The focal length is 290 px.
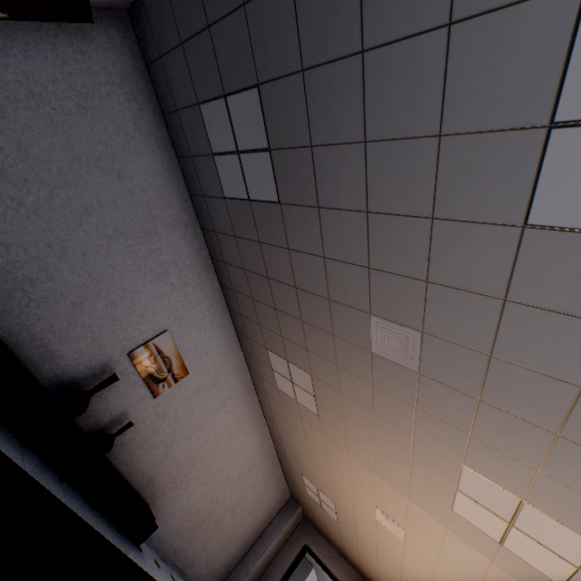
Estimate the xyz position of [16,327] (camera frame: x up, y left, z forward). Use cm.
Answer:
(-41, 302, 321)

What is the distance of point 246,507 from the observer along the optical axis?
729 centimetres

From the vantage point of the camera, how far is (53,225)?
3.20m

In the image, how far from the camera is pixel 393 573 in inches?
230

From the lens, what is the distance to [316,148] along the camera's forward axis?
234 centimetres

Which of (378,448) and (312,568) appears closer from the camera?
(378,448)

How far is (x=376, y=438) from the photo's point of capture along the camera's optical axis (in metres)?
3.84

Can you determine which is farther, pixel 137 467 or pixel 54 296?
pixel 137 467

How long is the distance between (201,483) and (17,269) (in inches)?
203

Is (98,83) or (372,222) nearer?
(372,222)

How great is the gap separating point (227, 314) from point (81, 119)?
331cm

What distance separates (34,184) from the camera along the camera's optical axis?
3014mm

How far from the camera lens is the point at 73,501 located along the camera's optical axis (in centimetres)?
341

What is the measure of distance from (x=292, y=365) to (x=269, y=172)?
287cm

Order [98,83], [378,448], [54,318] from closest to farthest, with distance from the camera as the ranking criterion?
[98,83], [54,318], [378,448]

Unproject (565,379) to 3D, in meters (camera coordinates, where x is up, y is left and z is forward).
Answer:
(-0.58, -1.78, 1.88)

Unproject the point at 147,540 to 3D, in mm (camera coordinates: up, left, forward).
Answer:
(-4554, 2603, 5289)

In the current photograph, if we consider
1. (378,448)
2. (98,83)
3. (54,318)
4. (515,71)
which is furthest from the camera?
(378,448)

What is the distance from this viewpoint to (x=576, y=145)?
53.4 inches

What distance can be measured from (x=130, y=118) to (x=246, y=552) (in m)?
10.1

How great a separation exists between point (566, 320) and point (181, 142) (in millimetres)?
4149

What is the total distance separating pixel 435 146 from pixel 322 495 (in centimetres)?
736

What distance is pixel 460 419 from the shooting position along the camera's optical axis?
2.66 meters
